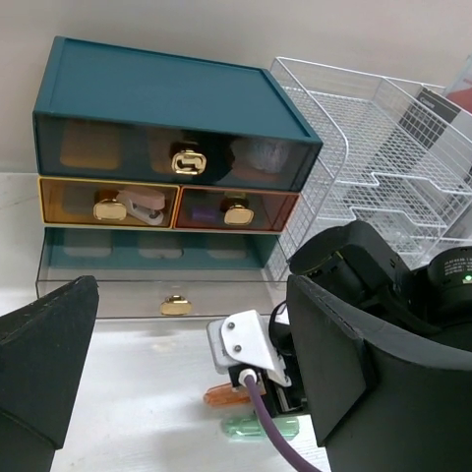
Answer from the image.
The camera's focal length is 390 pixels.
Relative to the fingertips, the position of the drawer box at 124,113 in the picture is higher.
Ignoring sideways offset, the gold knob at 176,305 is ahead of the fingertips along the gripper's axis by 15.3 cm.
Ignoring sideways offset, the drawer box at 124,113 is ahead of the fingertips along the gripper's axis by 28.2 cm.
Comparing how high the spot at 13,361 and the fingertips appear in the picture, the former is lower.
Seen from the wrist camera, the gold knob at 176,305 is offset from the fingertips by 2.7 cm to the left.
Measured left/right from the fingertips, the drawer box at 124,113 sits 7.8 cm to the left.
